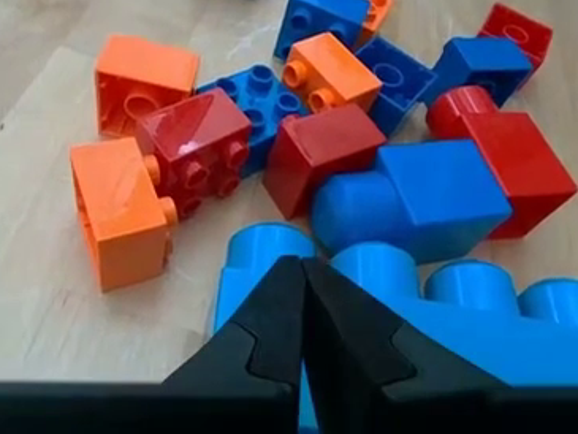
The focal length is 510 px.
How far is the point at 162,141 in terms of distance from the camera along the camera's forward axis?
5.87 inches

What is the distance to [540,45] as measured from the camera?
247mm

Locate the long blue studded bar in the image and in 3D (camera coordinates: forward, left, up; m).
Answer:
(486,328), at (0.142, -0.052, -0.030)

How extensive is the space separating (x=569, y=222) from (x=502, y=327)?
0.322ft

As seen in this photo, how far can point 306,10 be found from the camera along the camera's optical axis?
0.206 metres

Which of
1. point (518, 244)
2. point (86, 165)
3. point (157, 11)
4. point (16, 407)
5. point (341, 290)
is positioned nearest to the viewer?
point (16, 407)

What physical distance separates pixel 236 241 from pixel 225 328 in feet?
0.249

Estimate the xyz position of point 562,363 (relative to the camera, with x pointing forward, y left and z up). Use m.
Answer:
(0.141, -0.072, -0.039)

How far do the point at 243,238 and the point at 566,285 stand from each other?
101 millimetres

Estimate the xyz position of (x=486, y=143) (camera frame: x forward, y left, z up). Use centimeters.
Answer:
(18.7, -7.0, 2.6)

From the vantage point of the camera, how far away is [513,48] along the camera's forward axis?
0.222m

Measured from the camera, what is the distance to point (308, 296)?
8.6cm

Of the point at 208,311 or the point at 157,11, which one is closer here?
the point at 208,311

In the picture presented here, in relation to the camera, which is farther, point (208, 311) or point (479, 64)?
point (479, 64)

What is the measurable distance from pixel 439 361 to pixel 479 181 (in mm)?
121

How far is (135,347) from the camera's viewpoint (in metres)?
0.144

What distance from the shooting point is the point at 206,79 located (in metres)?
0.209

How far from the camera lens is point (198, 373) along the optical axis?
0.061 m
